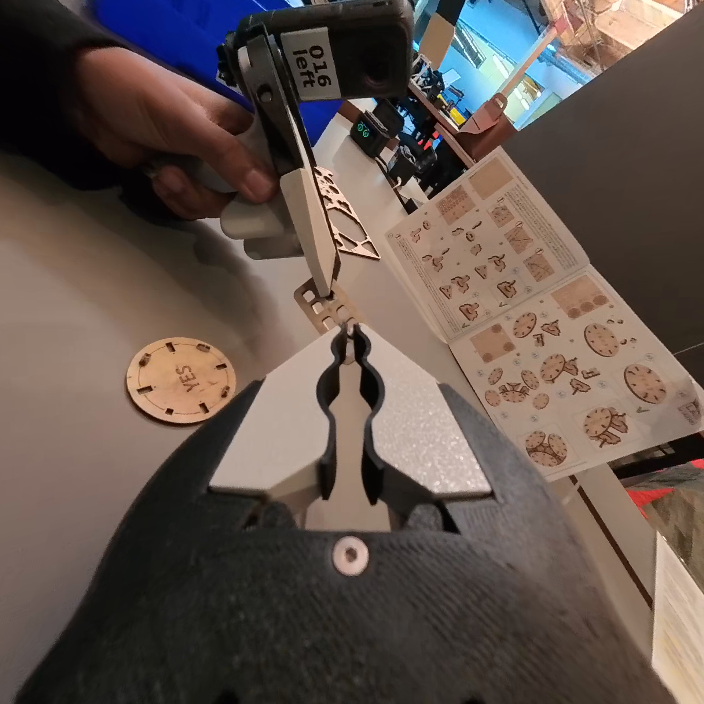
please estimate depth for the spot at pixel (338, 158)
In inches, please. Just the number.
20.6
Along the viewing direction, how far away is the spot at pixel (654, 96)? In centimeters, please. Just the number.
33.8
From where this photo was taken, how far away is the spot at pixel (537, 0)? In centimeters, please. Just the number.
467.0
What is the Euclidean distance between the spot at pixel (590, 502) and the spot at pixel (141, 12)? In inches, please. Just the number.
29.7
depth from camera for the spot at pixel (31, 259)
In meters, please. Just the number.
0.153
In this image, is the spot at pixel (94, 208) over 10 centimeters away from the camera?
yes
